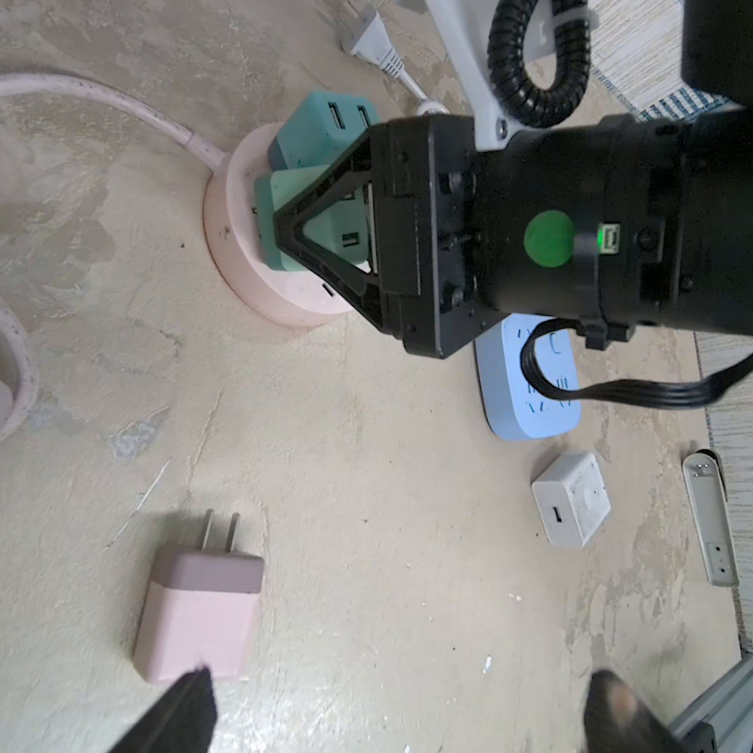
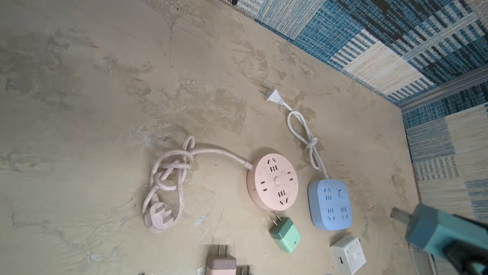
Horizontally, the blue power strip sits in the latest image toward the right.
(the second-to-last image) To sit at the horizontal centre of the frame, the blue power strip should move left.
